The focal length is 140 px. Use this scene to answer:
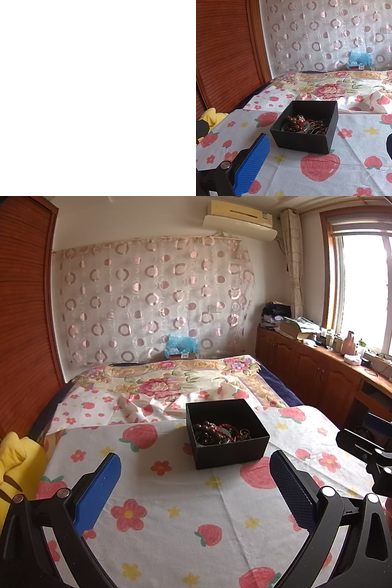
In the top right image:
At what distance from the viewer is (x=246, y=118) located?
1.604 feet

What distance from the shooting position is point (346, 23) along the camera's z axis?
67.77 inches

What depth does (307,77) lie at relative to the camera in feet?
4.865

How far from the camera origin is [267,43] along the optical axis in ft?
7.578

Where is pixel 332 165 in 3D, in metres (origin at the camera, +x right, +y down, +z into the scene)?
(0.069, 0.132, 0.248)

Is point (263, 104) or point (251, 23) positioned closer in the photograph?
point (263, 104)

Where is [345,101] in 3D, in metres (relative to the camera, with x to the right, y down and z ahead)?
(0.345, 0.027, 0.917)

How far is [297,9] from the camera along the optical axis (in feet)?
6.125

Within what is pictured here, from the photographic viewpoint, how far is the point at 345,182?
207mm

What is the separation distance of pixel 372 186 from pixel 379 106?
1.933ft

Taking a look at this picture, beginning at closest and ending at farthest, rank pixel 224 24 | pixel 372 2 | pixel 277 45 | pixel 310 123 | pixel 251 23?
pixel 310 123, pixel 224 24, pixel 251 23, pixel 372 2, pixel 277 45

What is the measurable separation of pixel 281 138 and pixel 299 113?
0.373ft

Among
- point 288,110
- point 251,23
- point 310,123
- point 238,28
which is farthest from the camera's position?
point 251,23

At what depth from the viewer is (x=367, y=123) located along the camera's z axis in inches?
12.69

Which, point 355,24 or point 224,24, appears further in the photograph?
point 355,24

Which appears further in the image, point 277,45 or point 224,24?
point 277,45

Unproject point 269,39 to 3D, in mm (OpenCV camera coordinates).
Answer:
(-460, -964, 2267)

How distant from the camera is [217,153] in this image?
349 mm

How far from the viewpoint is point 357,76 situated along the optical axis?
1256 millimetres

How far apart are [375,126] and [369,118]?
0.129ft

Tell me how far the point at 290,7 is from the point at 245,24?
3.453 ft

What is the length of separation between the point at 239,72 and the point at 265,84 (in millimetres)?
342

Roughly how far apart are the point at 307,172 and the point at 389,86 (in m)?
1.071
